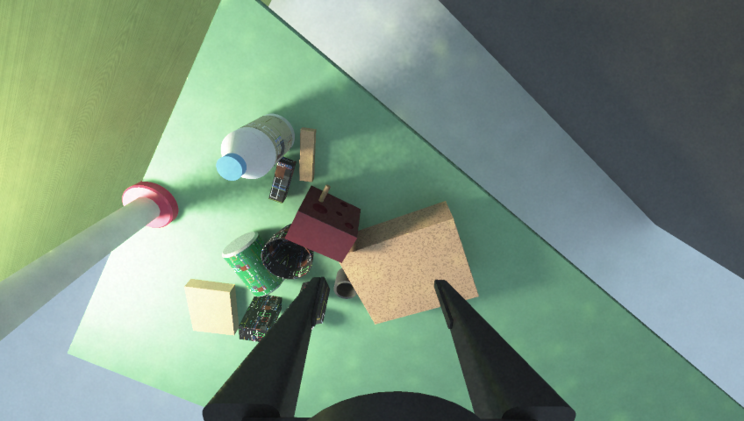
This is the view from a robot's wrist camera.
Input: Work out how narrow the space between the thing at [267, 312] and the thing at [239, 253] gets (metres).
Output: 0.052
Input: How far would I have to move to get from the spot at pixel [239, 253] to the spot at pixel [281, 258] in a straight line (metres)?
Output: 0.077
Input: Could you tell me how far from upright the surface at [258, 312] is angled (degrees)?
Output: 0
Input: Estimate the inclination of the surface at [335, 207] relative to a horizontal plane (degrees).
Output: 90
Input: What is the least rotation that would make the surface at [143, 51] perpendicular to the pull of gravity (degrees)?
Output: 90
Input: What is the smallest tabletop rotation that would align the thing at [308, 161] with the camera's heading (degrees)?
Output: 5
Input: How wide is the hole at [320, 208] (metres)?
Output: 0.026
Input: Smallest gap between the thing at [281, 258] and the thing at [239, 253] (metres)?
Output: 0.012
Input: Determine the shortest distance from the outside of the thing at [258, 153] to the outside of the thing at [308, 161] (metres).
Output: 0.013
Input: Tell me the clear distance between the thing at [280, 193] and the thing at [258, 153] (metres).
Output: 0.005
